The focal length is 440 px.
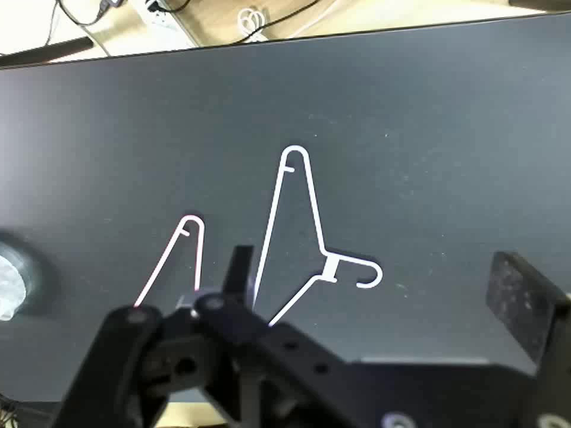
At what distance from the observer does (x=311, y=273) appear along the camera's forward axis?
737mm

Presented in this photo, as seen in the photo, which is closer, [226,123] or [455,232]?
[226,123]

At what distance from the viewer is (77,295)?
80.7 cm

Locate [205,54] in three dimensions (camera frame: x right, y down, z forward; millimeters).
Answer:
(-106, -212, 581)

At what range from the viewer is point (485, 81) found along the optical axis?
1.846ft

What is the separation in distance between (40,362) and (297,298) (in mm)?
571

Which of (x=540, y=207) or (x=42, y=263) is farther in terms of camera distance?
(x=42, y=263)

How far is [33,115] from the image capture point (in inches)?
25.35

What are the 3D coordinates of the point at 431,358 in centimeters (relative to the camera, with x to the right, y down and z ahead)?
(27.4, 27.1, 81.4)

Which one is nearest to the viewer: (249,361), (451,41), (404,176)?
(249,361)

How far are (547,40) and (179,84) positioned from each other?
474mm

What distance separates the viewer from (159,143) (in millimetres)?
648

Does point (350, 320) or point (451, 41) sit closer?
point (451, 41)

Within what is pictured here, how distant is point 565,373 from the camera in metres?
0.084

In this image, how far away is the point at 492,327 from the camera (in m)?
0.765

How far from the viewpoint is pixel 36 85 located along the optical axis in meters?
0.623

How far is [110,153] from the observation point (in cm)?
66.4

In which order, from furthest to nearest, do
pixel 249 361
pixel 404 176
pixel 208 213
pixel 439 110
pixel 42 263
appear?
pixel 42 263 > pixel 208 213 > pixel 404 176 > pixel 439 110 > pixel 249 361

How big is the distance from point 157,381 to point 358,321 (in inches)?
27.83

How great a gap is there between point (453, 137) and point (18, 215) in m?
0.698

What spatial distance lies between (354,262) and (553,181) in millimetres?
315

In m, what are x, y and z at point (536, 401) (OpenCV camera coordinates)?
(0.043, 0.032, 0.074)
